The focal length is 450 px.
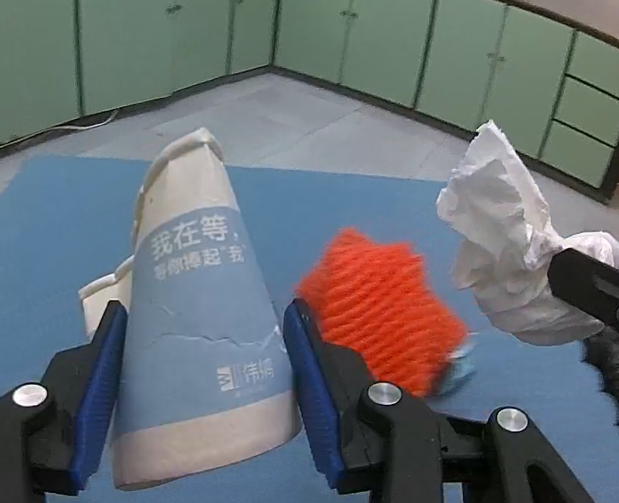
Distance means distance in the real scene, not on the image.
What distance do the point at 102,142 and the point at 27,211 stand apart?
1319mm

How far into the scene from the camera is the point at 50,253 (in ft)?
1.10

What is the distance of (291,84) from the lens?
2403 mm

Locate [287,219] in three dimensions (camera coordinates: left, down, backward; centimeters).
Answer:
(2.2, -3.2, -44.2)

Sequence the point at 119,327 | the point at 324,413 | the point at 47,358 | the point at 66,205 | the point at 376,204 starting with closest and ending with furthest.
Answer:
1. the point at 324,413
2. the point at 119,327
3. the point at 47,358
4. the point at 66,205
5. the point at 376,204

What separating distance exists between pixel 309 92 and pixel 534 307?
233.1 centimetres

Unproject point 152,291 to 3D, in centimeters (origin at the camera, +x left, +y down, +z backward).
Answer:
(3.7, 1.0, -10.0)

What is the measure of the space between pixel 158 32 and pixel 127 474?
76.57 inches

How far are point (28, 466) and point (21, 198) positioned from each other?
0.42 meters

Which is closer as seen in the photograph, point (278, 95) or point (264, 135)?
point (264, 135)

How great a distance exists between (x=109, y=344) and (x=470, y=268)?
0.420 feet

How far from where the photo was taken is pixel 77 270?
1.077 feet

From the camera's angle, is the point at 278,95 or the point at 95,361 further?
the point at 278,95

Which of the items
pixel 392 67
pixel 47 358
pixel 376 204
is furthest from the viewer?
pixel 392 67

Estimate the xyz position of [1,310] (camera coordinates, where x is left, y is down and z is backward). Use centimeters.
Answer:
(22.7, 5.2, -27.4)

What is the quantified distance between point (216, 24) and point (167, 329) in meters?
2.19

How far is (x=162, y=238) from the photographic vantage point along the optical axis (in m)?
0.10

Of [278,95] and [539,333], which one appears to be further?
[278,95]

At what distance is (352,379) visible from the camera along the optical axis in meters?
0.09

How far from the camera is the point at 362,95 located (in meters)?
2.33

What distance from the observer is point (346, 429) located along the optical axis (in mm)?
75

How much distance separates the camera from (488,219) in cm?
14.9

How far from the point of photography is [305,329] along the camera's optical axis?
10.3 cm
